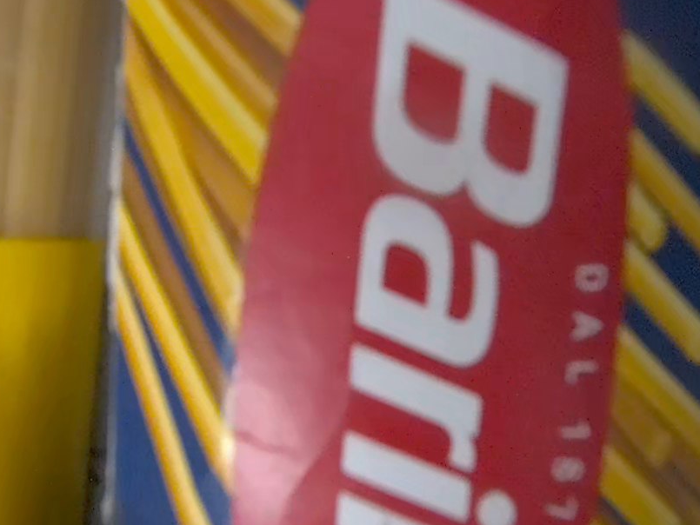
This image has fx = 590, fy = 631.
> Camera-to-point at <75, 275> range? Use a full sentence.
The scene depth at the point at <75, 275> is 8.0 centimeters.
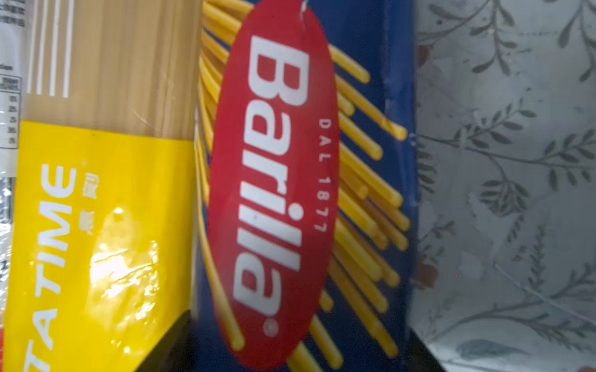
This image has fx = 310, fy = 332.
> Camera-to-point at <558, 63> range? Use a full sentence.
The scene depth at the point at <558, 63> is 11.0 centimeters.
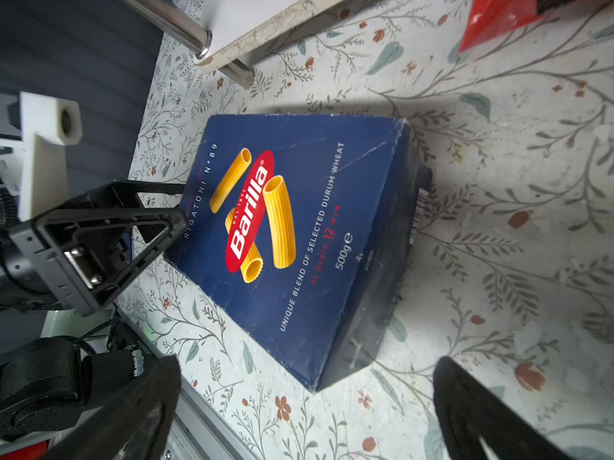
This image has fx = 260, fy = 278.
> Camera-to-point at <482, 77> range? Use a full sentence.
The scene depth at the point at <482, 77> is 17.2 centimeters.
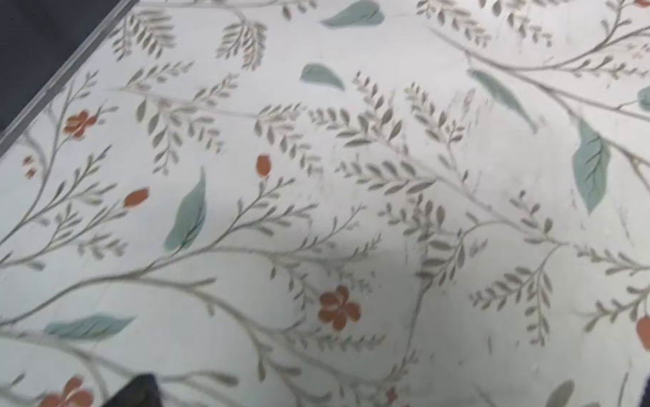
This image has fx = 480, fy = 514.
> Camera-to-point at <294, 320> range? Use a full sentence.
The scene depth at the point at <294, 320> is 18.2 centimeters.
